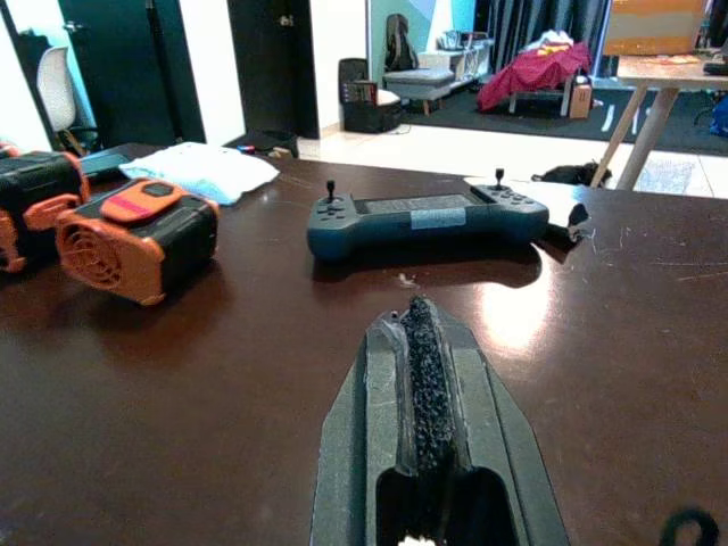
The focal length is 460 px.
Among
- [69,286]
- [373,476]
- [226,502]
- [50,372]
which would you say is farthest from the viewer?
[69,286]

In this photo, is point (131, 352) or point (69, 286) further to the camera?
point (69, 286)

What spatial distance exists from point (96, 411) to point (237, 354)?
0.276 ft

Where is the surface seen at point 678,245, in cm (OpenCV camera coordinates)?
(28.1, -1.9, 41.2)

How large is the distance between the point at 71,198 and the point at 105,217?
12.6 centimetres

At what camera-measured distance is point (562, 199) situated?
1.456 ft

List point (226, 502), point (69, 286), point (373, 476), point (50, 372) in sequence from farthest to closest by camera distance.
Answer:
point (69, 286)
point (50, 372)
point (226, 502)
point (373, 476)

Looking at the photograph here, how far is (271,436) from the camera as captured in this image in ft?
0.782

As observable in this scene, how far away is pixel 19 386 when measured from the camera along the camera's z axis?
0.933 ft

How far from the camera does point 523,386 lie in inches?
10.49

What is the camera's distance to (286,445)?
0.762 ft

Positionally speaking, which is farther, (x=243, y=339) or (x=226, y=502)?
(x=243, y=339)

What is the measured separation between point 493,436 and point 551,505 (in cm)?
1.2

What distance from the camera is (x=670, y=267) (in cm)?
38.0

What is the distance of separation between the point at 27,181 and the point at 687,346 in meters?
0.511

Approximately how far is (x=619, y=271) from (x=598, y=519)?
0.797ft

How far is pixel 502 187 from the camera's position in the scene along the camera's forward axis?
17.59 inches

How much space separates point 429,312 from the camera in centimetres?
10.0

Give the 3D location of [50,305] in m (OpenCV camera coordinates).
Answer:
(-0.247, 0.031, 0.363)

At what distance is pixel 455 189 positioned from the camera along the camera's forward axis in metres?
0.539

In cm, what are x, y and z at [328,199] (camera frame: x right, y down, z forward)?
(-3.4, -6.3, 43.3)

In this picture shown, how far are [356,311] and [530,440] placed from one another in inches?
10.82
